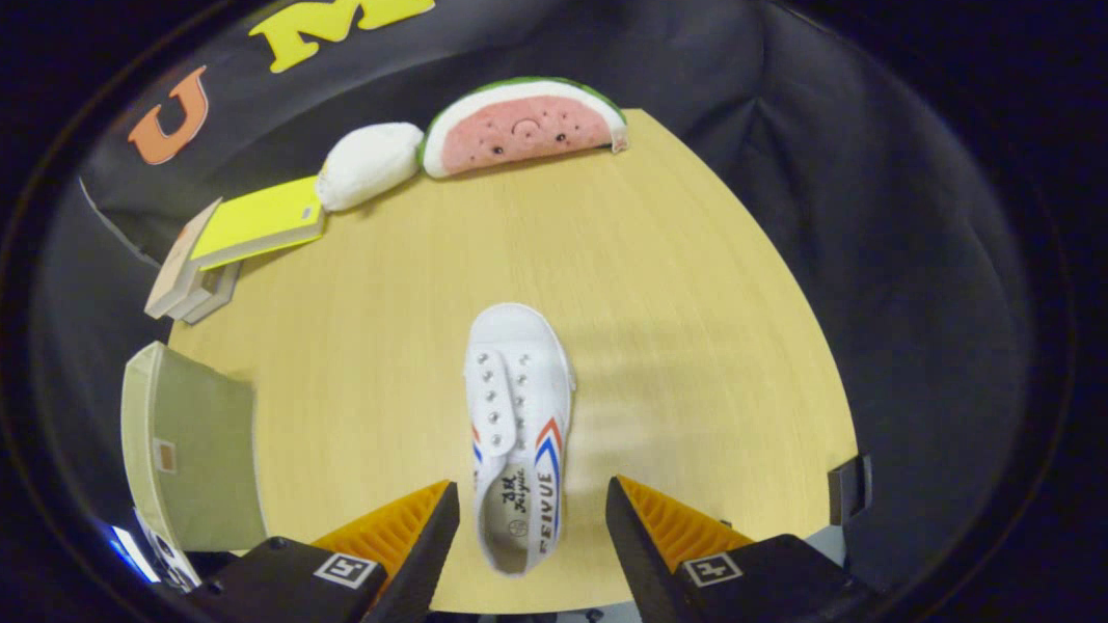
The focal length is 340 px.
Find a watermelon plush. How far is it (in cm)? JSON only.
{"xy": [527, 126], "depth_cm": 31.6}
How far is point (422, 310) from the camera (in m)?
0.300
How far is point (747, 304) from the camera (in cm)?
23.8
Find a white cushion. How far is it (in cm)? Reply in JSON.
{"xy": [369, 165], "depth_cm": 34.0}
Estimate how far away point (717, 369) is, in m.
0.224
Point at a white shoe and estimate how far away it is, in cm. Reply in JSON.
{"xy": [518, 425], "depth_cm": 21.2}
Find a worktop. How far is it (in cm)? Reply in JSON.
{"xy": [693, 310], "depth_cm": 24.7}
